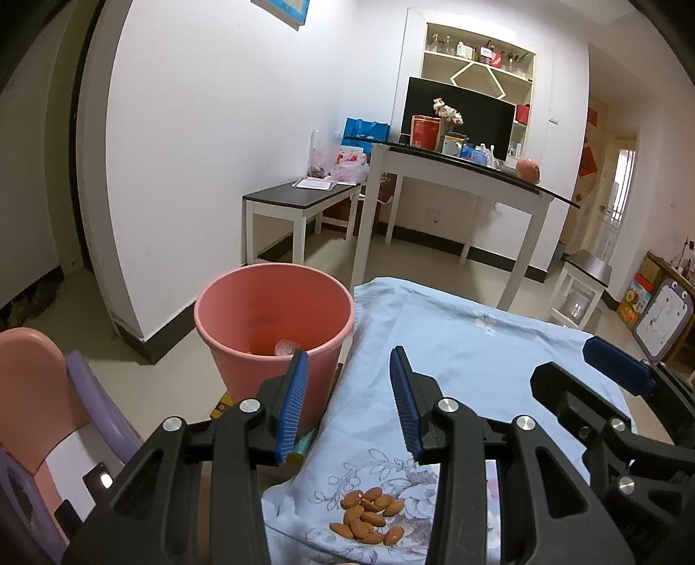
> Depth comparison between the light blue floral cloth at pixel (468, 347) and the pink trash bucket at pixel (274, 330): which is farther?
The pink trash bucket sits farther back.
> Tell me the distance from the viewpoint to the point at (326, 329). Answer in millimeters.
It's about 442 millimeters away.
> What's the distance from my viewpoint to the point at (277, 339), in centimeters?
50.1 centimeters from the camera.
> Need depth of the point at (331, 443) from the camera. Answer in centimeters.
22.4 centimeters or so.
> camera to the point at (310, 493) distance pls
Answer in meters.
Approximately 0.176 meters.
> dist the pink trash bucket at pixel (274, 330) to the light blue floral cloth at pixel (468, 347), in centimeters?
Around 34.8 centimeters, point to point.
